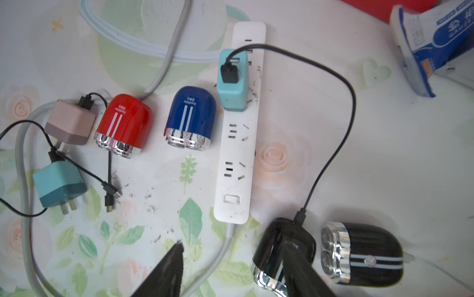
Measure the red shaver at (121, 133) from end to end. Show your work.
True size ≈ 6.8 cm
Edges: (113, 152), (137, 99)
Size in the image = sqrt((137 - 113)^2 + (152 - 99)^2) = 58 px
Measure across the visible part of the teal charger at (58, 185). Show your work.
True size ≈ 4.9 cm
Edges: (49, 164), (66, 201)
Size in the image = sqrt((66 - 49)^2 + (201 - 164)^2) = 41 px
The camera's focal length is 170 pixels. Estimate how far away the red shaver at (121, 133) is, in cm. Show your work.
Distance from the camera = focal length * true size / size in the image = 170 * 6.8 / 58 = 19.9 cm
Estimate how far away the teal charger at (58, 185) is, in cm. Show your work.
Distance from the camera = focal length * true size / size in the image = 170 * 4.9 / 41 = 20.3 cm
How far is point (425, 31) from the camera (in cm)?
16.7
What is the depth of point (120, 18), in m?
0.25
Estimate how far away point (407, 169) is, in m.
0.19
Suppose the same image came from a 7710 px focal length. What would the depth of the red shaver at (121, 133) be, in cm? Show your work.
Distance from the camera = focal length * true size / size in the image = 7710 * 6.8 / 58 = 903.9 cm
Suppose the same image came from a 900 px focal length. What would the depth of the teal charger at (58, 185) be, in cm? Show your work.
Distance from the camera = focal length * true size / size in the image = 900 * 4.9 / 41 = 107.6 cm
